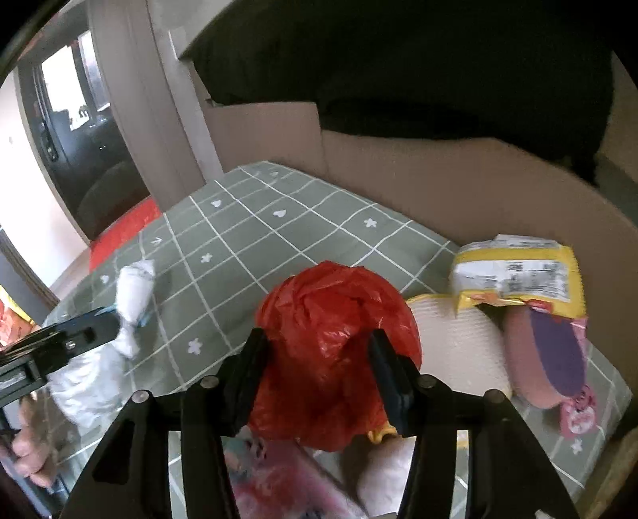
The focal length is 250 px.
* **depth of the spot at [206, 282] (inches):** 8.5
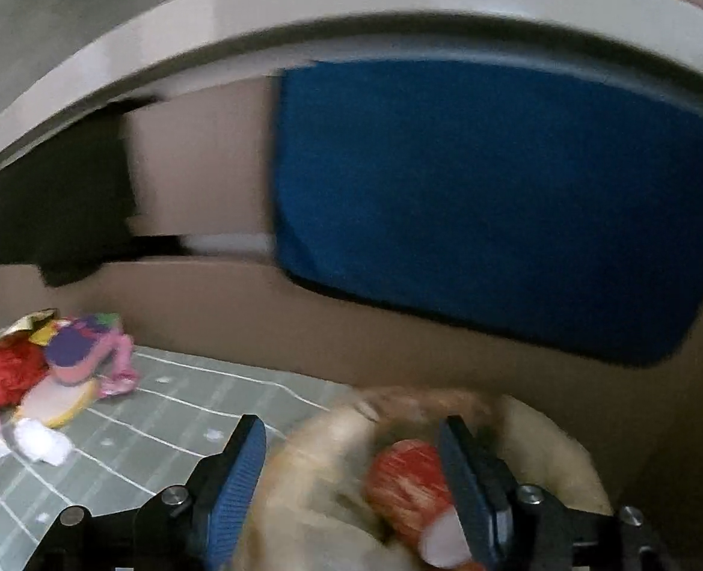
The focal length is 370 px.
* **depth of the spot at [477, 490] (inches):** 2.8
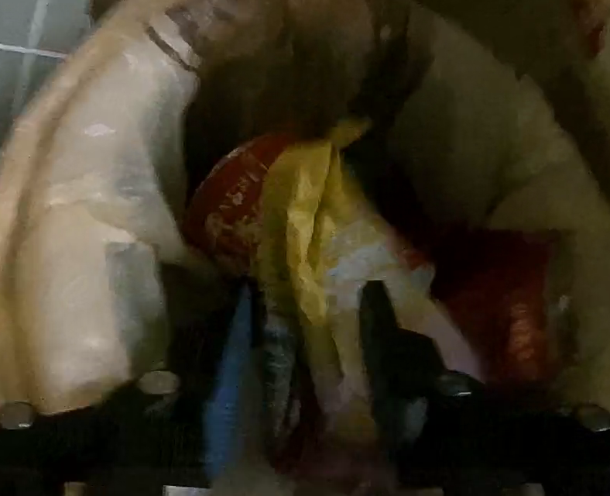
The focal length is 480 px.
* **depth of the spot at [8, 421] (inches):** 2.7
